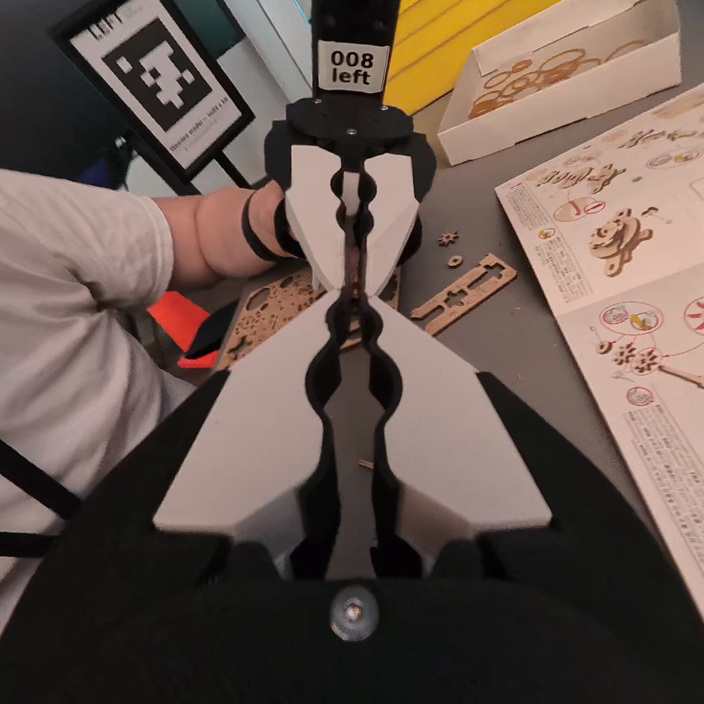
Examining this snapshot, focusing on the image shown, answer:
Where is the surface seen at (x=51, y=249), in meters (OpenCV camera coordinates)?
(-0.267, -0.093, 0.369)

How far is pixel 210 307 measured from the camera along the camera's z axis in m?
2.469

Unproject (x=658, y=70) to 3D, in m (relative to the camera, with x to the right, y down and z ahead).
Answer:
(0.204, -0.188, 0.259)

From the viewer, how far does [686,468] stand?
14.2 centimetres

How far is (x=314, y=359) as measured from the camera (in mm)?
99

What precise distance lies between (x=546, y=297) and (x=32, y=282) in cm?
39.3

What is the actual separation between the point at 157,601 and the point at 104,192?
1.518ft

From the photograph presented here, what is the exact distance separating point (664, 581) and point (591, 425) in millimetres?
124

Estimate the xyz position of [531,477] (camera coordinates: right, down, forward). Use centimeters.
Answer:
(3.1, 2.1, 7.2)

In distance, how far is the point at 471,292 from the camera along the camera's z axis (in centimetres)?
25.0

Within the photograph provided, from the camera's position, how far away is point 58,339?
0.354m

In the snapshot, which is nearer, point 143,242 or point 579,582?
point 579,582

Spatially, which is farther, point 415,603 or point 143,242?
point 143,242

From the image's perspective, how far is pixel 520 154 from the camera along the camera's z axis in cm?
31.7

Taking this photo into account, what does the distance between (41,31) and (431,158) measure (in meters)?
1.700

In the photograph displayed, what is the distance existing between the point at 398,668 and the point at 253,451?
41 mm

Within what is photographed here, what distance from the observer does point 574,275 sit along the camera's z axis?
0.206 meters

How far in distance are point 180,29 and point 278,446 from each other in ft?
3.388

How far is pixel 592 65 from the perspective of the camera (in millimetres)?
335

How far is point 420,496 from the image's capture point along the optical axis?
6.9cm
